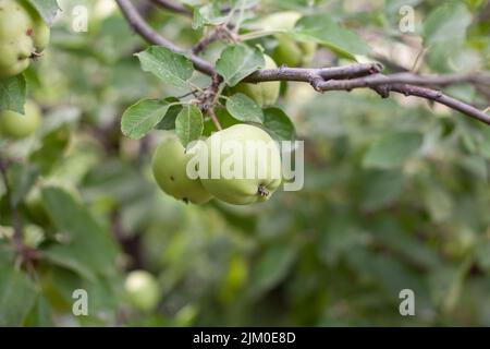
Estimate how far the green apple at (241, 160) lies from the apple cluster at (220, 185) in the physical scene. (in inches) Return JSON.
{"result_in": 0.9}
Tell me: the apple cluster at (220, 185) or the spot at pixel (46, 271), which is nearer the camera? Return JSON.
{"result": "apple cluster at (220, 185)"}
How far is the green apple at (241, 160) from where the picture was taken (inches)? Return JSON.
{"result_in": 30.3}
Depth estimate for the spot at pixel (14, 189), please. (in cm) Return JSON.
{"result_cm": 104.0}
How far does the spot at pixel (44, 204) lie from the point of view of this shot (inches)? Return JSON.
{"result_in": 42.4}
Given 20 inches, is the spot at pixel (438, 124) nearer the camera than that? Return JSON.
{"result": false}
